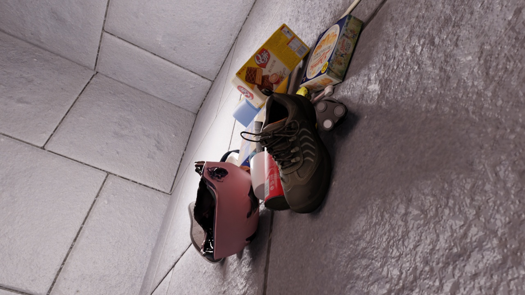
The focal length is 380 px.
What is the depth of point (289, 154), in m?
0.617
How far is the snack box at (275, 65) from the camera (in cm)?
104.9
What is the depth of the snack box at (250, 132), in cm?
102.7
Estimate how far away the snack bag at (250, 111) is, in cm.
117.9
